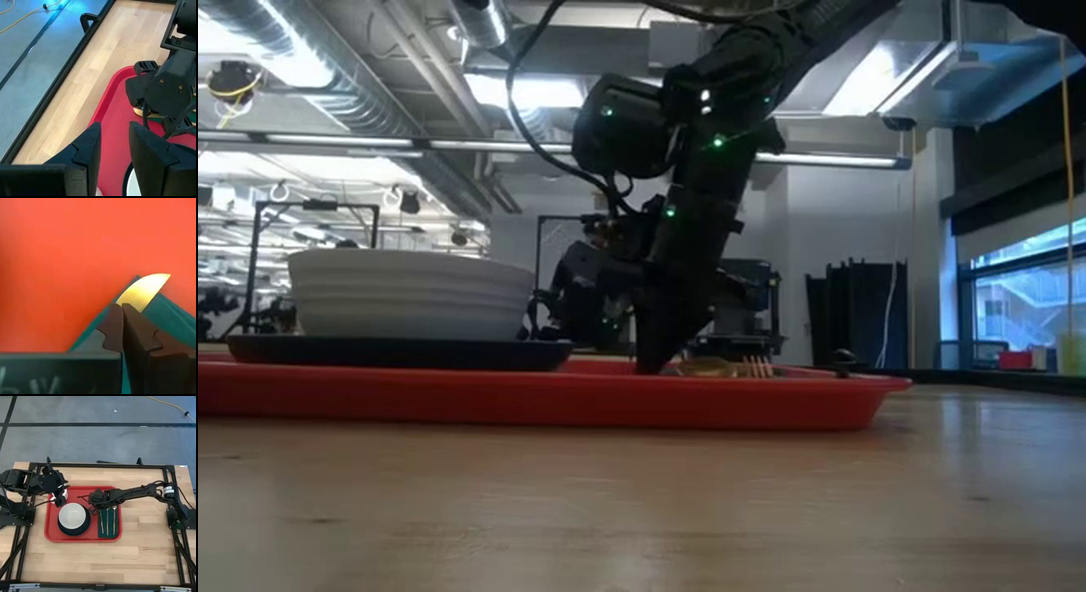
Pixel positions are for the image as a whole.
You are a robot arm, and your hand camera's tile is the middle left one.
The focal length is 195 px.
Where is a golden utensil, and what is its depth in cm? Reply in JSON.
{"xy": [145, 289], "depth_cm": 11.7}
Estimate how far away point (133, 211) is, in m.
0.120
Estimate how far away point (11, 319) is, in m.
0.119
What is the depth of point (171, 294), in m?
0.118
